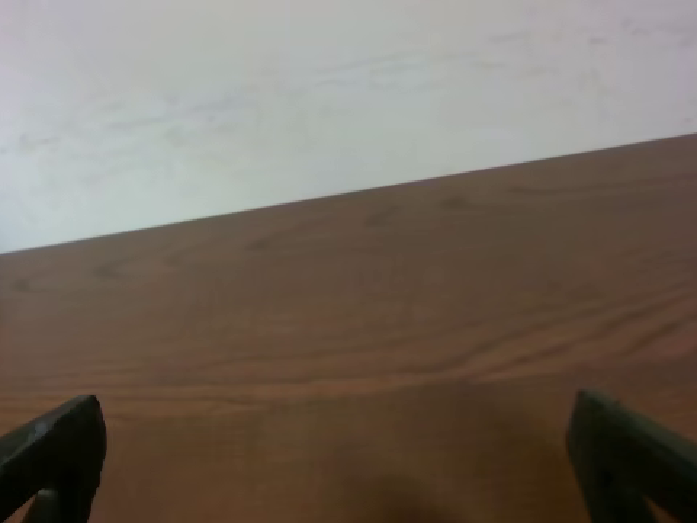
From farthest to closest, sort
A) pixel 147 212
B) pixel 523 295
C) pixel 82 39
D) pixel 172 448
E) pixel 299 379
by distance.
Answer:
pixel 147 212, pixel 82 39, pixel 523 295, pixel 299 379, pixel 172 448

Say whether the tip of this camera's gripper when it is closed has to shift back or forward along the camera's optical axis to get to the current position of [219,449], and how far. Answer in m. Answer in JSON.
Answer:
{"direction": "forward", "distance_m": 0.203}

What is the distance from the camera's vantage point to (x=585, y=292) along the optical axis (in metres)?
0.361

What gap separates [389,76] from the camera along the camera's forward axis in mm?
518

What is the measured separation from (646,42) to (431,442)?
0.477 metres

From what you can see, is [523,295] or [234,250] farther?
[234,250]

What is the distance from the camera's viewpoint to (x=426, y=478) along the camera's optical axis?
259 millimetres

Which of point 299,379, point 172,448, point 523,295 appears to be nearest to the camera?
point 172,448

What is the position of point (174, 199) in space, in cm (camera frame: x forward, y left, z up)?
(60.7, 22.7, 8.0)

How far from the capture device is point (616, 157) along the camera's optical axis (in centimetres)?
54.0

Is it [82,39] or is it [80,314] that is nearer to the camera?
[80,314]

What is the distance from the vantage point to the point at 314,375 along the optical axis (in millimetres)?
338

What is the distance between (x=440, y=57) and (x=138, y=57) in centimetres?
33.3

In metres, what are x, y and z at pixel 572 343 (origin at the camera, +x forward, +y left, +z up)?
(0.320, -0.150, -0.055)

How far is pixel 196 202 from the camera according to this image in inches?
23.96

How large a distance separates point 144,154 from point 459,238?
1.295 ft

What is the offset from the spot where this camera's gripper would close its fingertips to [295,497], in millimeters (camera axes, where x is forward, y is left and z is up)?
(167, 26, -98)

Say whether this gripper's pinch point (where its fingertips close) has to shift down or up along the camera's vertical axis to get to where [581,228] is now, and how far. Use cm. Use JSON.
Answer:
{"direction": "up", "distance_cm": 6.4}

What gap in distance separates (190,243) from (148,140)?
0.449 feet

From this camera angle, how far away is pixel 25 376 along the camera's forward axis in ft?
1.302

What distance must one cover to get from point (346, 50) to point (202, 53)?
0.158 m

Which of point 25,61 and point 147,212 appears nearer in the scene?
point 25,61

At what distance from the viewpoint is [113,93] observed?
53.6cm

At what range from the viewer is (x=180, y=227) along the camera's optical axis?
611 millimetres

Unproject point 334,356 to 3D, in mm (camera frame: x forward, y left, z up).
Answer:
(351, 10, -71)

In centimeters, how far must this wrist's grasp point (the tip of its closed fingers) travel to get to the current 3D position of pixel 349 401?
22.5

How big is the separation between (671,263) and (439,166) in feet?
0.891
